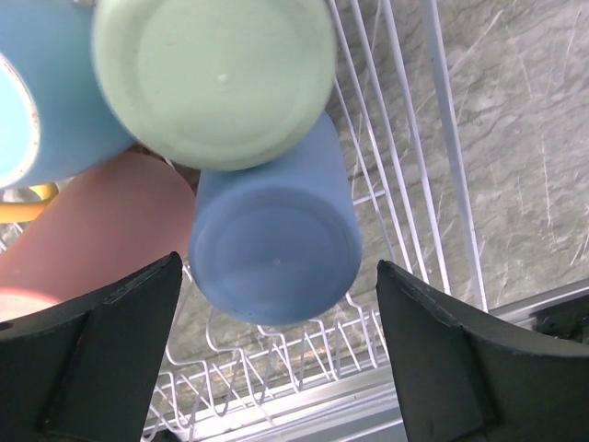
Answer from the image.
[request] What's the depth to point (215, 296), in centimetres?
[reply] ~12.9 centimetres
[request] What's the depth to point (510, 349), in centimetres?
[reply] ~6.1 centimetres
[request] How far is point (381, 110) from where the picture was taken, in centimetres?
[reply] ~26.0 centimetres
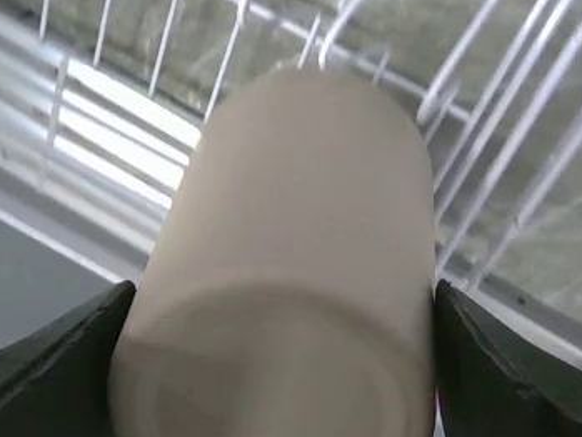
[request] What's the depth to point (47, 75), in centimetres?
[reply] ~34.2 centimetres
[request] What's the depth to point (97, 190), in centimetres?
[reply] ~36.7 centimetres
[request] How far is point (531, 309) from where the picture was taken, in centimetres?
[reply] ~31.7 centimetres
